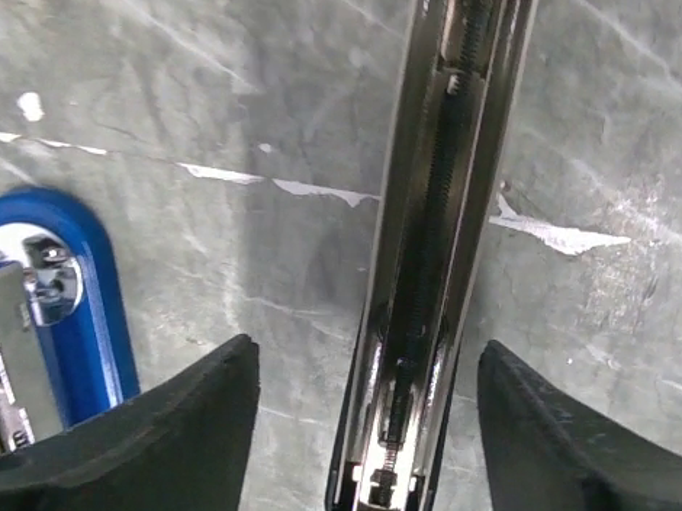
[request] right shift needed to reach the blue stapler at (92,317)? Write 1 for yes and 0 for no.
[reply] 0
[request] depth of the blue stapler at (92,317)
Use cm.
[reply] 16.8 cm
